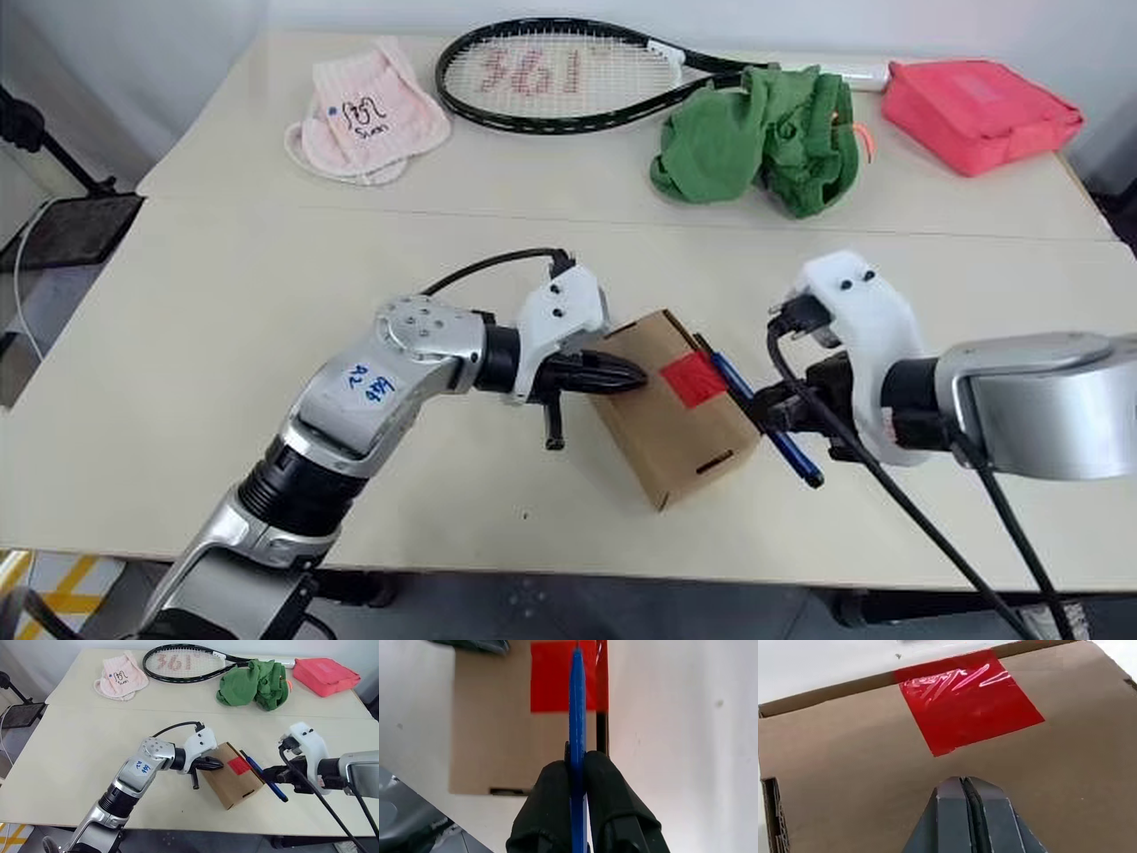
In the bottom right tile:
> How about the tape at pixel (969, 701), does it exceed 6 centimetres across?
no
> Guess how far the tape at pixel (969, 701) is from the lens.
Relative to the camera, the tape at pixel (969, 701) sits at a depth of 13.8 centimetres.
